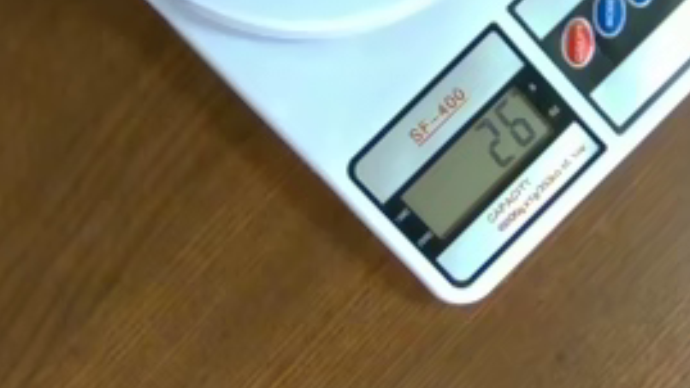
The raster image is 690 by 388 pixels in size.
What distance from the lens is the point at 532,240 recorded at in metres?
0.272

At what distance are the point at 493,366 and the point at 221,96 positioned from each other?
5.19 inches

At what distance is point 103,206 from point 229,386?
0.075 meters

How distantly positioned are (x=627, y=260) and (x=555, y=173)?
4.4 centimetres

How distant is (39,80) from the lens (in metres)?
0.293

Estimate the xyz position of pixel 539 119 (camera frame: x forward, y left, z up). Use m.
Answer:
(0.272, -0.064, 0.024)

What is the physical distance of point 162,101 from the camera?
292mm

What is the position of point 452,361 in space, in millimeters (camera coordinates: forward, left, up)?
(283, -37, -58)

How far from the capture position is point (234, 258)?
0.287 m

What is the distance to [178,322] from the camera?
28.5cm

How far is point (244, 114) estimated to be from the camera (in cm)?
29.2

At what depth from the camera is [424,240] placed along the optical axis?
0.885ft

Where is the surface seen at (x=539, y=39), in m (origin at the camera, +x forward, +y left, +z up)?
(0.272, -0.064, 0.050)

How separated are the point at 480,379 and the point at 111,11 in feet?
0.588

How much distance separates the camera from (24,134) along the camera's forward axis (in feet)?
0.957

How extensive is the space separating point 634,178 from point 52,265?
203 millimetres

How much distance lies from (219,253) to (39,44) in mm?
94

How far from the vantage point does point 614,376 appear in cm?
28.2
